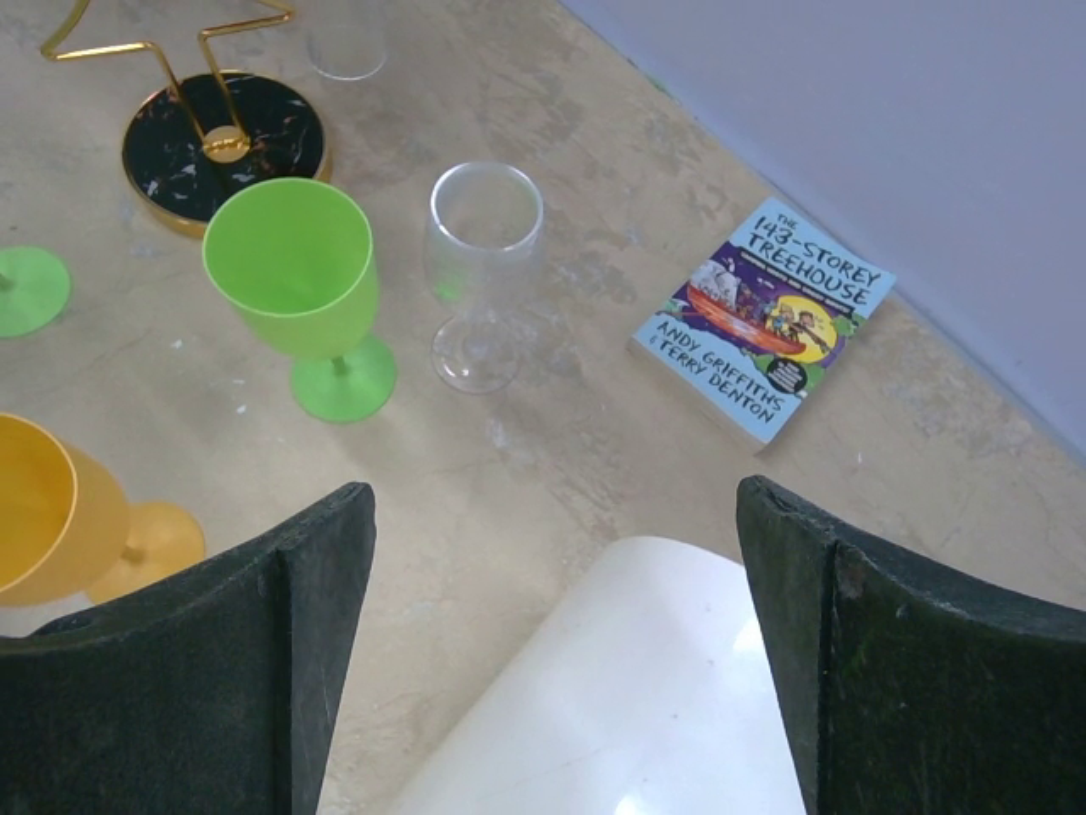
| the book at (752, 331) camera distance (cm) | 53 |
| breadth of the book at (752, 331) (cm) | 13 |
